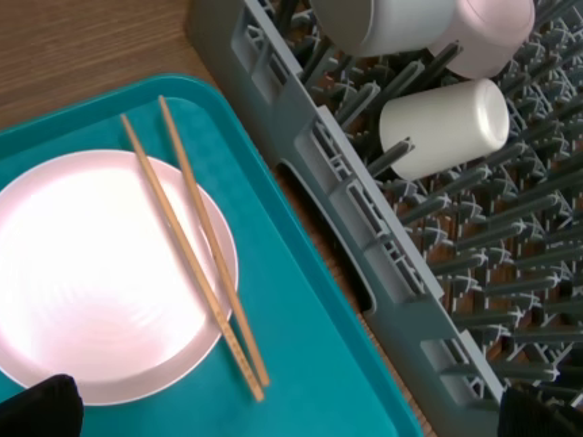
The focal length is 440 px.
| forward end effector travel left to the grey dish rack at pixel (536,257) | 313 millimeters |
| forward end effector travel left to the plate at pixel (84,309) | 198 millimeters |
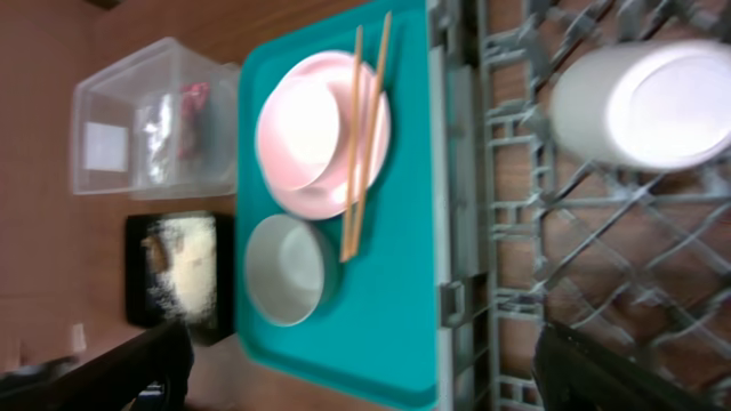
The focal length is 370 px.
| forward end effector travel left to the grey dish rack at pixel (483,126) | 233 millimeters |
| forward end effector travel left to the teal tray at pixel (359,349) | 226 millimeters |
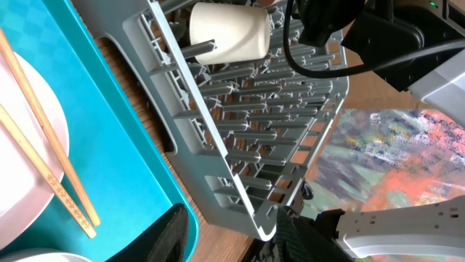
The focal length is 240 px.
| forward end effector travel left to the grey dish rack at pixel (241,109) | 272 millimeters |
| forward end effector travel left to the plate at pixel (26,193) | 84 millimeters |
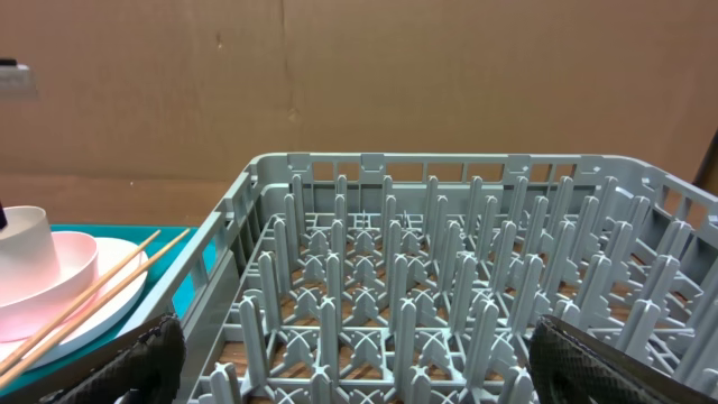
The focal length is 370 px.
| forward end effector travel left to the dish rack at pixel (322,220) | 358 millimeters |
| forward end effector travel left to the pink bowl at pixel (28,313) | 152 millimeters |
